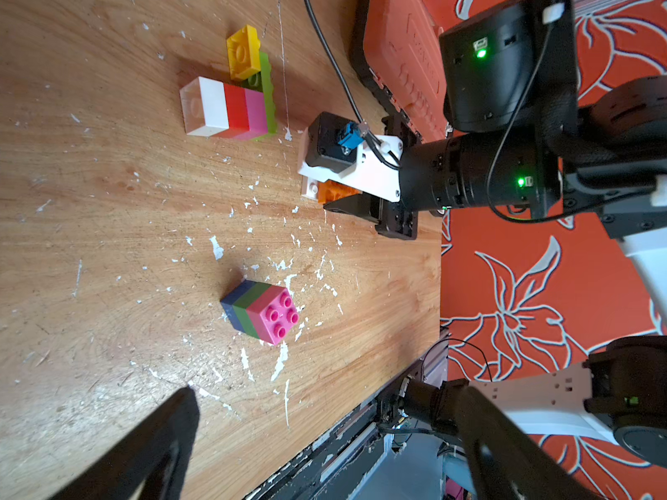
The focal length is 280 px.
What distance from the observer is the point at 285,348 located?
0.312 metres

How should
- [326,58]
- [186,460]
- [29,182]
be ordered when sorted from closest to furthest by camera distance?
[186,460], [29,182], [326,58]

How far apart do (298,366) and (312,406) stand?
0.061 m

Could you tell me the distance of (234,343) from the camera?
26.1cm

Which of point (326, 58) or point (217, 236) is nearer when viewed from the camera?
point (217, 236)

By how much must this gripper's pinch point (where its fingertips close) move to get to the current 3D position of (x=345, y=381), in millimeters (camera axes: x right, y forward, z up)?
(19, 311, -128)

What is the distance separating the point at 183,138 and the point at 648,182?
12.08 inches

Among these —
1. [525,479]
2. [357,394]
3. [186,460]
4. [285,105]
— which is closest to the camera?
[525,479]

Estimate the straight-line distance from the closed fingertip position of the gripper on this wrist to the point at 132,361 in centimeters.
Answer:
17.3

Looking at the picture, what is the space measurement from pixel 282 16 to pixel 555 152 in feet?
0.925

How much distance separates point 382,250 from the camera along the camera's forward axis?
48.1 cm

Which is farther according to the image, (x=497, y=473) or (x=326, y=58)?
(x=326, y=58)

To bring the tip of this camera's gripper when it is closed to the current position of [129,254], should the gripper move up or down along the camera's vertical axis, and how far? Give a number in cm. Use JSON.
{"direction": "up", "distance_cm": 4.5}

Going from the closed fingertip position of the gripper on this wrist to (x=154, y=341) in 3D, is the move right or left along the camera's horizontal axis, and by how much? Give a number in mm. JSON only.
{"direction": "left", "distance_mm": 131}

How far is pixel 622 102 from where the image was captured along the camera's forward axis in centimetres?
16.7

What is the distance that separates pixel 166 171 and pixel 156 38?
90mm

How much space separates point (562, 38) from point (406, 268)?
1.412ft

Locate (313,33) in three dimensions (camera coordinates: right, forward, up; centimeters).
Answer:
(-2.4, 32.6, 24.2)

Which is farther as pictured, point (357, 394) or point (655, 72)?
point (655, 72)

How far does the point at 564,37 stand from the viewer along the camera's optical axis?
158mm

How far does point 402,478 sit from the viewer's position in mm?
587

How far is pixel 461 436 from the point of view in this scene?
9.5cm

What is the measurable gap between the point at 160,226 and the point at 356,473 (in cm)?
44.3

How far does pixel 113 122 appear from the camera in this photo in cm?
18.0

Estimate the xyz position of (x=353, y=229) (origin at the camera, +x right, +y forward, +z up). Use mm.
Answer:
(28, 408, 28)

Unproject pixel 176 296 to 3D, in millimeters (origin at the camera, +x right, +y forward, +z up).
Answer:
(-123, 217, -34)

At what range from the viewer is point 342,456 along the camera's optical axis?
413mm
